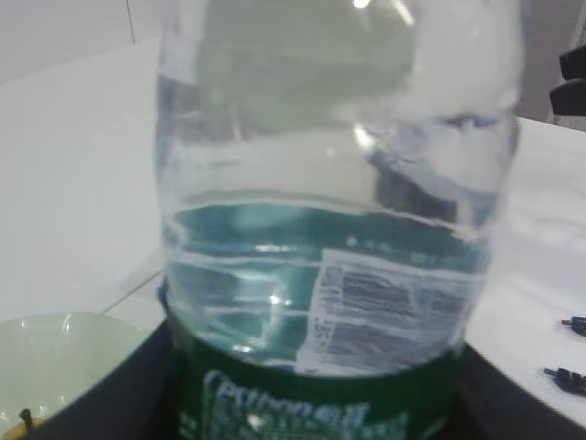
[request] Is it more than 40 centimetres from the camera to point (82, 137)?
[reply] yes
[request] Find how much deeper point (151, 23) is than point (69, 298) in this image.
[reply] around 62.4 centimetres
[request] Is it the case that point (572, 284) is closer to the camera than point (52, 339)?
[reply] no
[request] How far does point (4, 241) lie from the point of view of this shot?
[reply] around 54.6 centimetres
[request] Estimate the distance between the camera and point (461, 375).
[reply] around 8.6 centimetres
[request] How far is point (52, 339) away from point (82, 137)?
[reply] around 43.5 centimetres
[request] What is the direct line distance between point (461, 375) and point (4, 241)?
[reply] around 56.6 centimetres
[request] How far are point (572, 284) and point (69, 298) from each other?
[reply] around 46.2 centimetres
